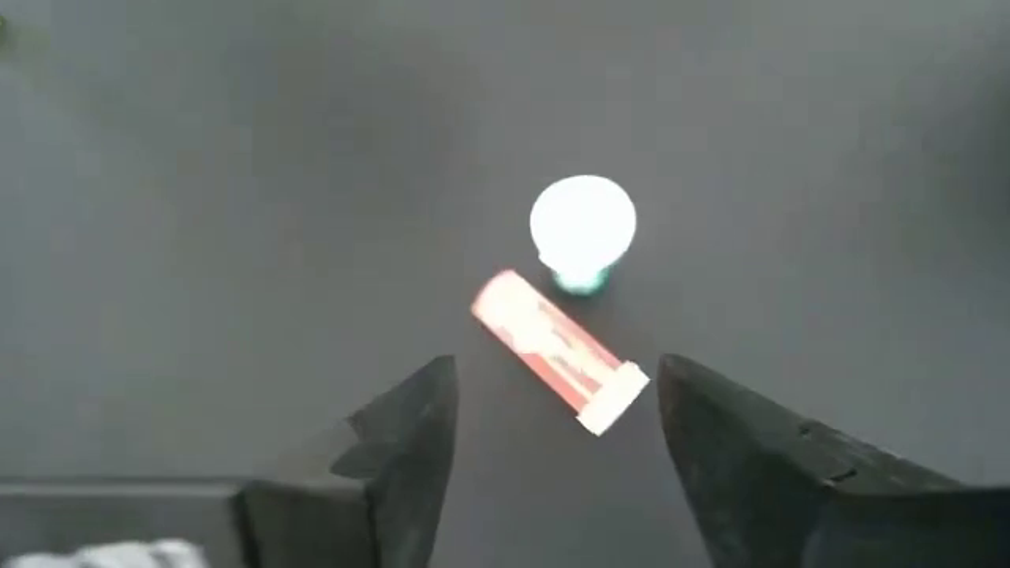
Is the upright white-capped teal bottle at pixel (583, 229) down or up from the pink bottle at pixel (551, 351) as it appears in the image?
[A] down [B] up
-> B
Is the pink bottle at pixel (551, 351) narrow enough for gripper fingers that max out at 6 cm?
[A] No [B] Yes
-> B
